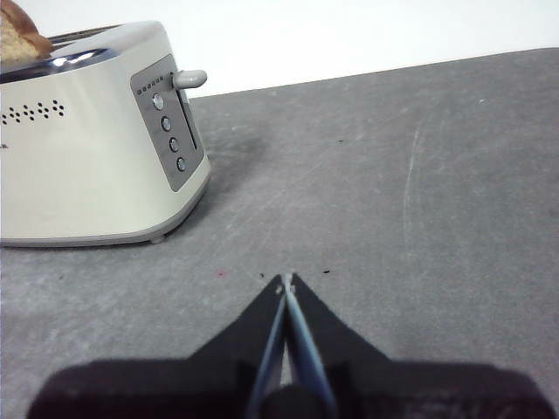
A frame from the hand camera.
Question: How far left or right, up or down, and forward or back must the fingertips move to reach the button? A rough figure will do.
Answer: 112 millimeters to the left; 33 millimeters up; 252 millimeters forward

Question: How far does the hand need to go straight ahead to be even with the toaster? A rough figure will do.
Answer: around 209 millimeters

Question: How much do the fingers need to go left or right to get in line with the toaster? A rough figure will do.
Answer: 160 millimeters to the left

